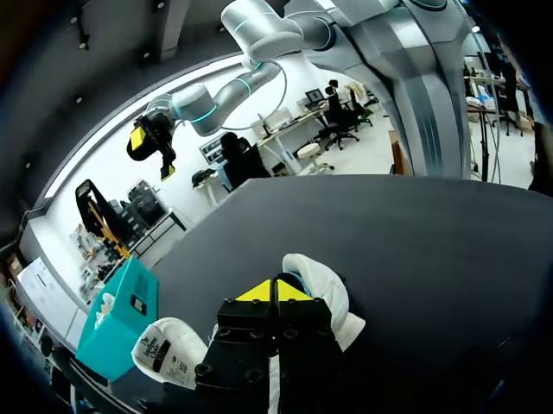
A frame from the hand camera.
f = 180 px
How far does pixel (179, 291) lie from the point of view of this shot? About 43.3 cm.
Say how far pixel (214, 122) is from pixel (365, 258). About 54.1 cm.
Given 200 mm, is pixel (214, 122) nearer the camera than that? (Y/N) N.
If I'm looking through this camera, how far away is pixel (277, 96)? About 342.4 cm.
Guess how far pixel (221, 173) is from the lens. About 199.6 cm.
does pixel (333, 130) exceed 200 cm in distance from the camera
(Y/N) Y.
